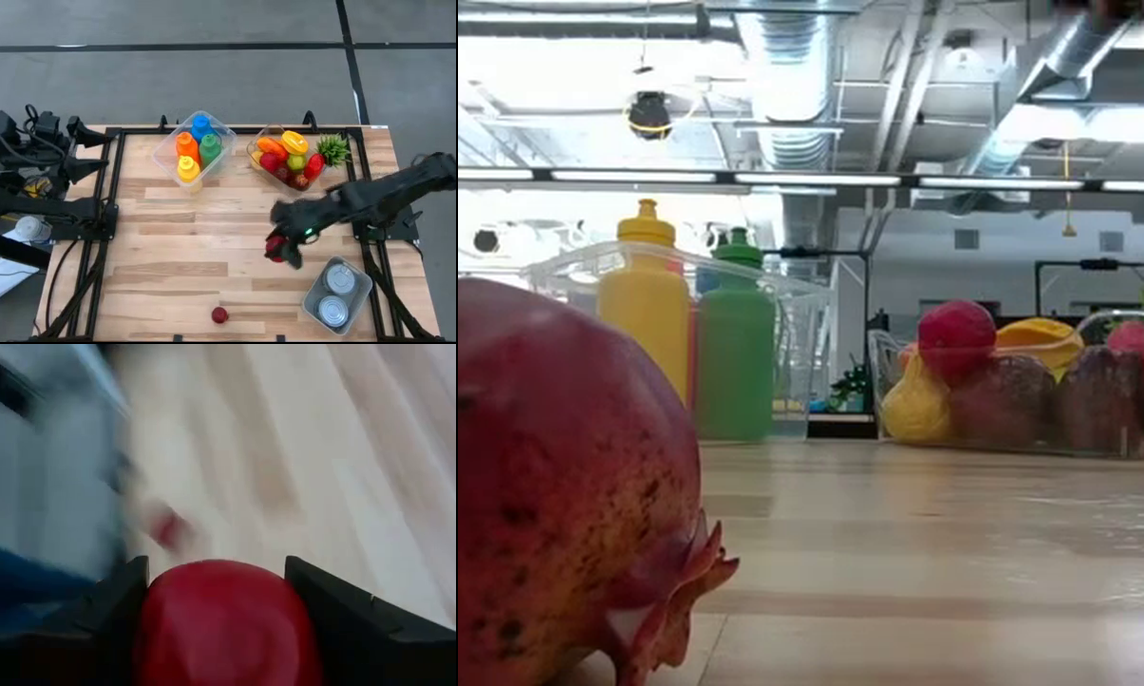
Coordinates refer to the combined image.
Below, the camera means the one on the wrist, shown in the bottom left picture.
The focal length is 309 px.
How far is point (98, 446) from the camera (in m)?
0.506
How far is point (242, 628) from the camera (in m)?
0.071
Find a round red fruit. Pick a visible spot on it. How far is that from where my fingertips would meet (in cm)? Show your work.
Where the fingertips would meet: pixel (217, 568), depth ≈ 10.9 cm
Round red fruit: pixel (221, 623), depth ≈ 7.2 cm
Ahead = object depth - fingertip depth = 7.2 - 10.9 = -3.7 cm
Right of the fingertips ≈ -0.3 cm
Down from the fingertips ≈ 0.7 cm
Distance = sqrt(ahead^2 + right^2 + down^2) = sqrt((-3.7)^2 + (-0.3)^2 + 0.7^2) = 3.8 cm
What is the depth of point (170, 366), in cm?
46.1
